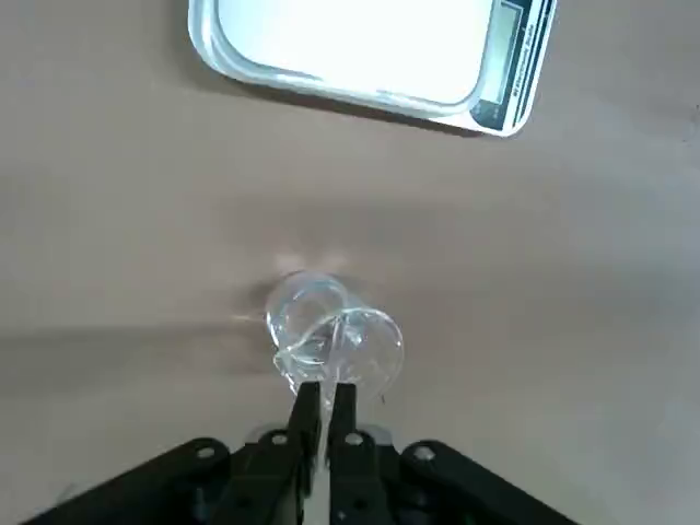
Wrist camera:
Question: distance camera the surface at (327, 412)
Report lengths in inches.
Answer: 6.7 in or so.

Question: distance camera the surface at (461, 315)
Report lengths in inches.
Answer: 12.5 in or so.

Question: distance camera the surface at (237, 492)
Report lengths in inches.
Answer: 3.2 in or so.

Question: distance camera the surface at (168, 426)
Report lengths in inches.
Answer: 10.0 in or so.

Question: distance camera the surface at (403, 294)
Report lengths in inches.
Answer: 11.5 in or so.

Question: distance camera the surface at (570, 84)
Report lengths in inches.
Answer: 11.7 in or so.

